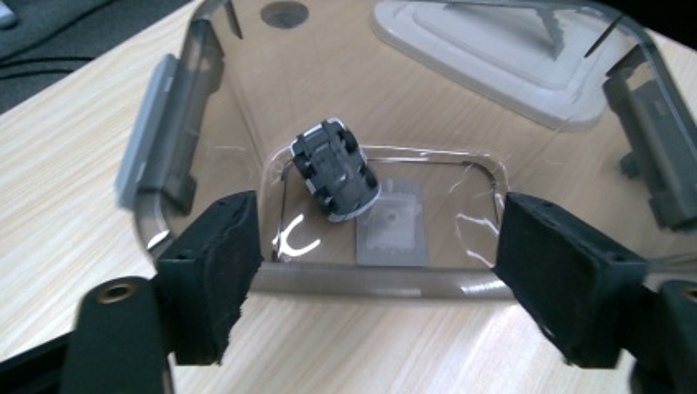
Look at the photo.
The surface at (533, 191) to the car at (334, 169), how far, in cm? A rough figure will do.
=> 17 cm.
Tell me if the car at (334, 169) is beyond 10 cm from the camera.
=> Yep.
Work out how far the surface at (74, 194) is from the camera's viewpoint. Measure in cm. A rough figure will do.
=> 27 cm.
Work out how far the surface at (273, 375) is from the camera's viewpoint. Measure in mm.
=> 221 mm.
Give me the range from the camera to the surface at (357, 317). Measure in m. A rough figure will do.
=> 0.24 m.
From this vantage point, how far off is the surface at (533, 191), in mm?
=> 290 mm.
